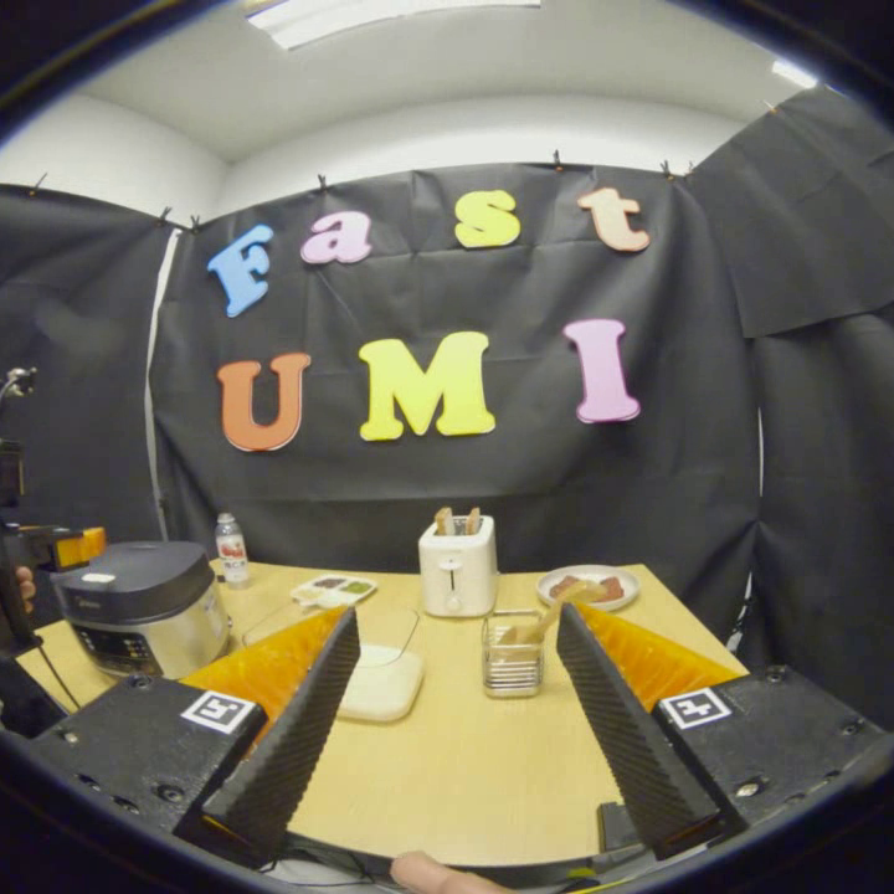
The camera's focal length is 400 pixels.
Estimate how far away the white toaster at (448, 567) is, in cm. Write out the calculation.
Actual size ~ 13.0 cm
Opposite edges: (421, 569), (495, 565)
Size in pixels = sqrt((495 - 421)**2 + (569 - 565)**2) = 74 px
Distance from the camera = focal length * actual size / size in pixels = 400 * 13.0 / 74 = 70.3 cm
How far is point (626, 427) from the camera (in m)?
0.934
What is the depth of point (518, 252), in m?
1.023
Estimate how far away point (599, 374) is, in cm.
93.8
